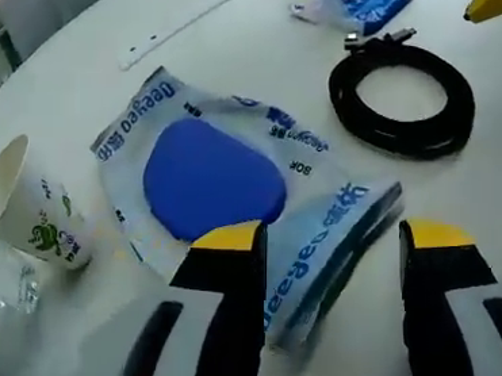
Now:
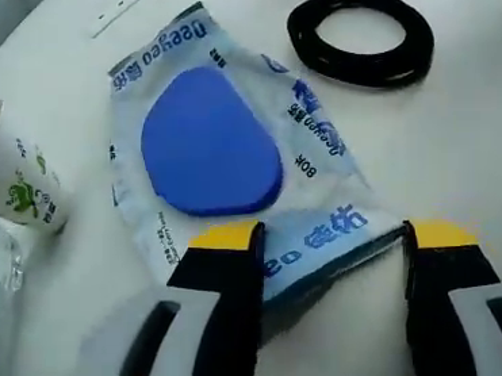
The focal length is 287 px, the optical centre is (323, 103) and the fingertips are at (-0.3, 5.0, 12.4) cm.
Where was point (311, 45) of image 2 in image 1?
[352, 107]
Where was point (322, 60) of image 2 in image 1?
[362, 124]
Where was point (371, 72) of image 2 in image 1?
[410, 140]
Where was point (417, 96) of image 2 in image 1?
[456, 166]
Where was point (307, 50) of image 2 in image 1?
[347, 112]
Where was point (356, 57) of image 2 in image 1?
[396, 123]
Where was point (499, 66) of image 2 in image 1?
out of view
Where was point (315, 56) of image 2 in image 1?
[355, 119]
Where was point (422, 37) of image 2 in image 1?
[464, 102]
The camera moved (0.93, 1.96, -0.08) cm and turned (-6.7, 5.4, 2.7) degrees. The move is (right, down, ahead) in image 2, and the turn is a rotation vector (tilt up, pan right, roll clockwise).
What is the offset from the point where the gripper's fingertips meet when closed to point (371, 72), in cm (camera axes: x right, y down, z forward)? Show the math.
In image 1: (410, 140)
Lens distortion: too large to triangulate
Depth by eye ≈ 17.2 cm
Right of the camera = (x - centre x) · depth / focal length = (371 - 323) · 17.2 / 287 = 2.9 cm
Down from the camera = (y - centre y) · depth / focal length = (72 - 103) · 17.2 / 287 = -1.9 cm
From the fingertips = (right, down, depth) - fingertips = (2.9, -1.9, 17.2) - (-0.3, 5.0, 12.4) = (3.2, -6.9, 4.8) cm
Between the fingers? no
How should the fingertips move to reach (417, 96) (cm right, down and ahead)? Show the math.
In image 1: (456, 166)
Lens distortion: too large to triangulate
Depth by eye ≈ 17.0 cm
Right of the camera ≈ 5.8 cm
Down from the camera ≈ -0.4 cm
From the fingertips = (right, down, depth) - fingertips = (5.8, -0.4, 17.0) - (-0.3, 5.0, 12.4) = (6.1, -5.4, 4.6) cm
Between the fingers? no
